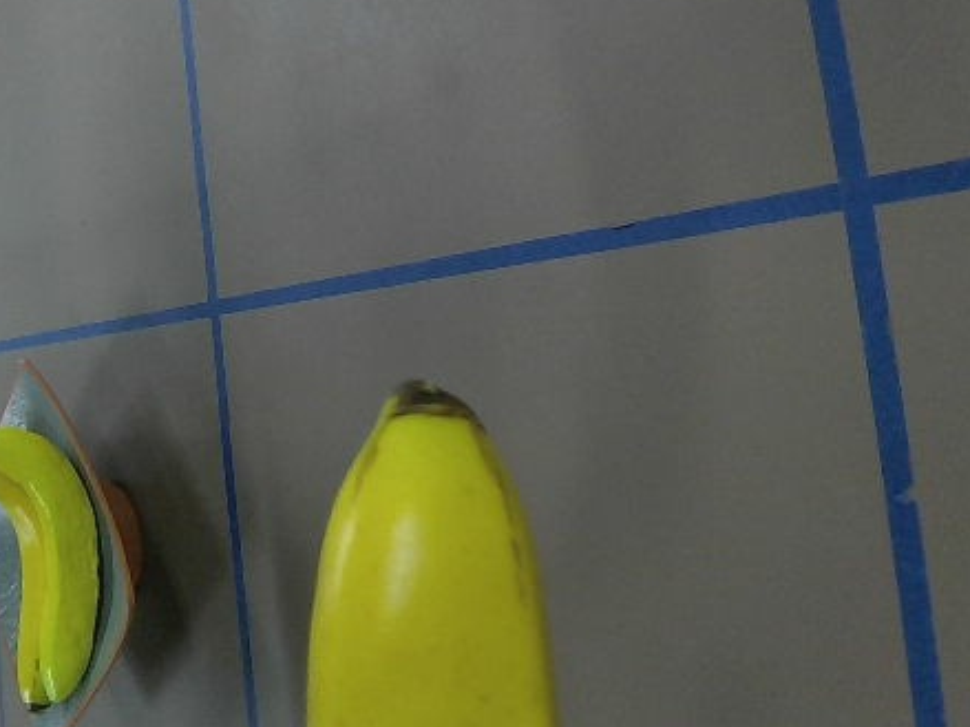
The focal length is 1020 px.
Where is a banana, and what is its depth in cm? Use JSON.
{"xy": [427, 652], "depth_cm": 13.7}
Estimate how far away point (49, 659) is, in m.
0.685
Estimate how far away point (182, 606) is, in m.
0.689
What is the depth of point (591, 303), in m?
0.437
